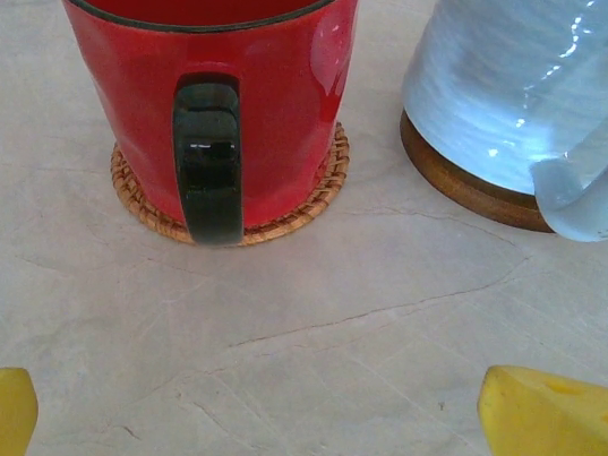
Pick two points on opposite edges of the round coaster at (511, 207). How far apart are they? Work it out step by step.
True size ≈ 6.9 cm
Edge pixels: (402, 138), (543, 231)
Apparent size = sqrt((543 - 402)^2 + (231 - 138)^2) = 169 px
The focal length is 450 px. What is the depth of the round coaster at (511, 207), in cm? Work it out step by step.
Depth = focal length * true size / apparent size = 450 * 6.9 / 169 = 18.4 cm
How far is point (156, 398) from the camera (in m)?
0.141
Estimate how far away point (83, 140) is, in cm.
21.5
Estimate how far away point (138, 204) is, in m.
0.185
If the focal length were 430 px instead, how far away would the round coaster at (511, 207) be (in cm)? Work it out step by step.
Depth = focal length * true size / apparent size = 430 * 6.9 / 169 = 17.6 cm
